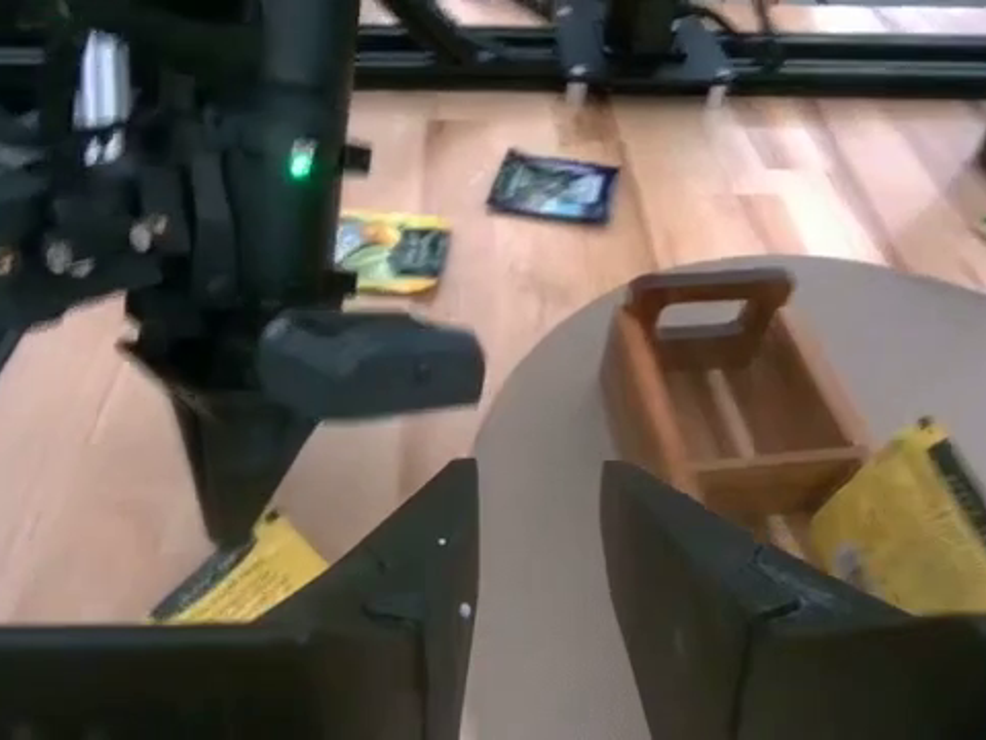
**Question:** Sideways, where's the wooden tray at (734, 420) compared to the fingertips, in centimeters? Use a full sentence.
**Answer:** The lateral move that lines the hand up with the wooden tray at (734, 420) is 10.0 cm right.

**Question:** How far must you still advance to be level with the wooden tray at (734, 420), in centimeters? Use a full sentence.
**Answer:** The gripper's remaining advance to be level with the wooden tray at (734, 420) is 17.7 cm.

